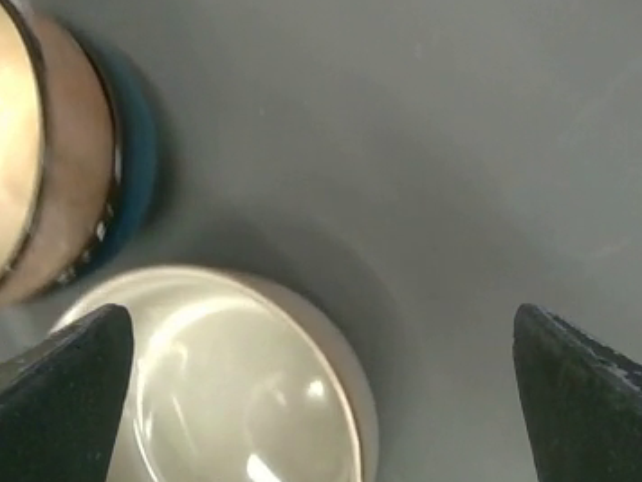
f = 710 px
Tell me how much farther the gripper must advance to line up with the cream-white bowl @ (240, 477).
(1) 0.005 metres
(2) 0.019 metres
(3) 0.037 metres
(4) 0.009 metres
3
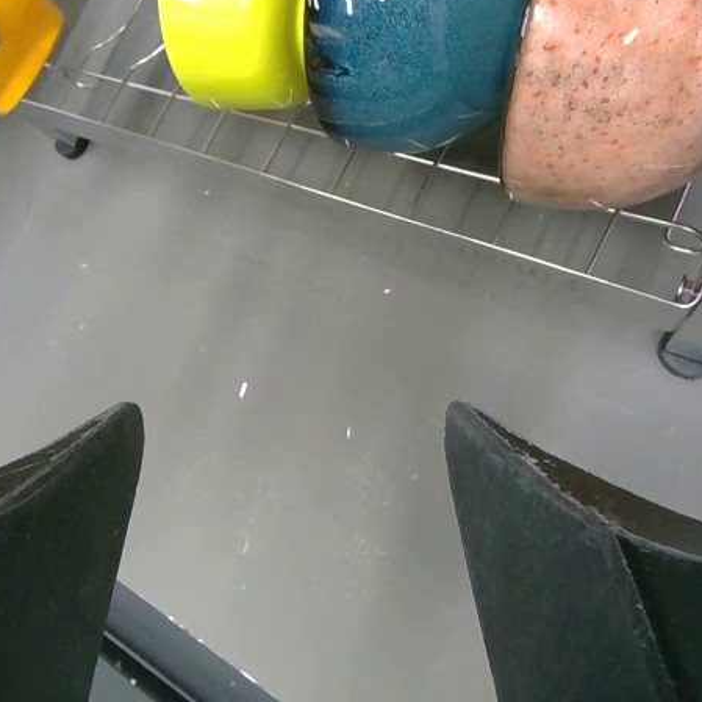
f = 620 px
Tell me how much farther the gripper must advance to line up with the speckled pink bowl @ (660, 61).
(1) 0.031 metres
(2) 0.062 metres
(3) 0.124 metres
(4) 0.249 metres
2
